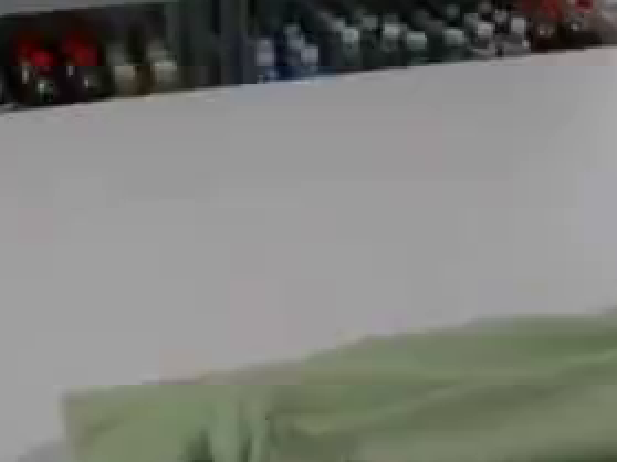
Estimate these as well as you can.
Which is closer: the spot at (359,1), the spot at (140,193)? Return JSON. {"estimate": "spot at (140,193)"}
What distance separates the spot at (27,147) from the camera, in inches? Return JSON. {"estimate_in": 19}
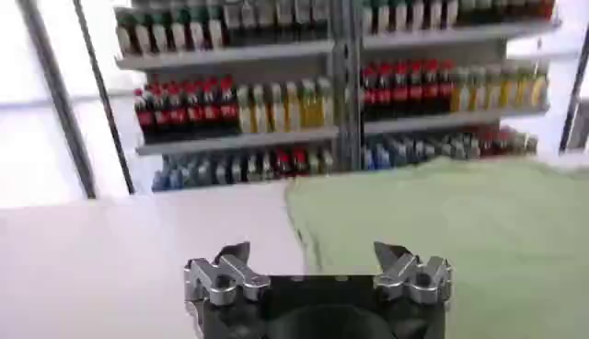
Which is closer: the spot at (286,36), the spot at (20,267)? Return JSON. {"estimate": "spot at (20,267)"}
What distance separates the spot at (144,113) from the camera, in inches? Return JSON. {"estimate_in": 50}
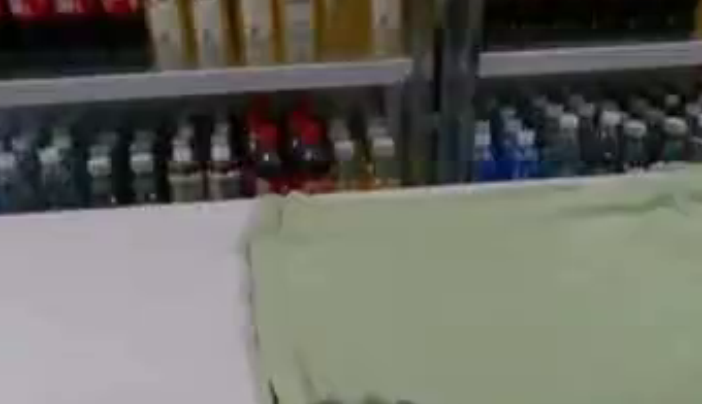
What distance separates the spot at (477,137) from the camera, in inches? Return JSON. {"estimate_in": 50}
